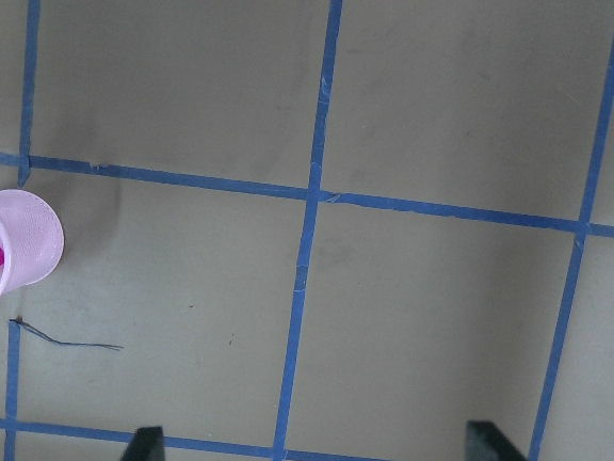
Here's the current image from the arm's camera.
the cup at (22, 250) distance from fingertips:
27.6 centimeters.
